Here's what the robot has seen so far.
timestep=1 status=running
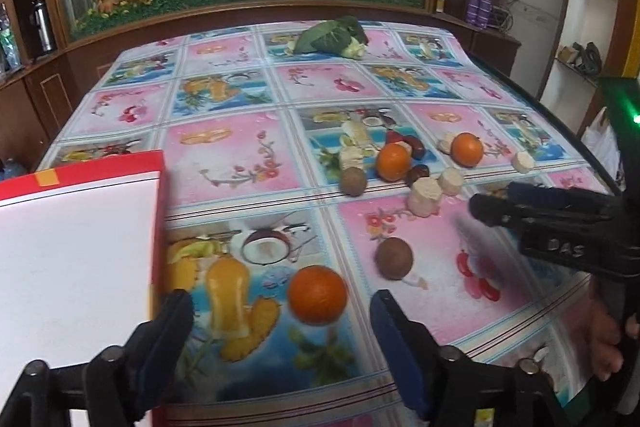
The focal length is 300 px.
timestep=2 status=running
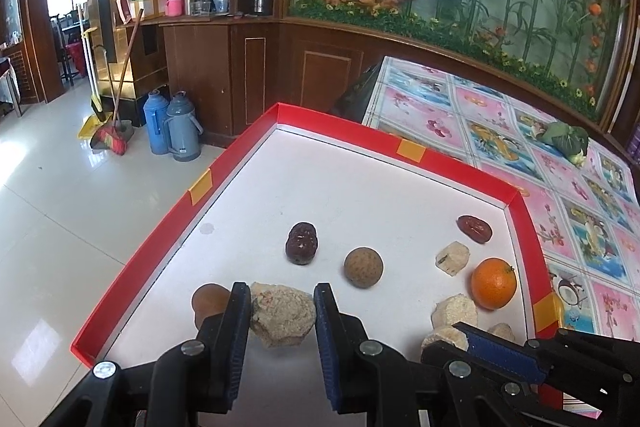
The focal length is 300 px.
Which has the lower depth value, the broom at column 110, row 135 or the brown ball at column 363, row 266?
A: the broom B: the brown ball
B: the brown ball
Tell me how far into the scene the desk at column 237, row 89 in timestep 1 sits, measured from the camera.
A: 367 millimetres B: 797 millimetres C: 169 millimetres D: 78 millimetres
A: 367 millimetres
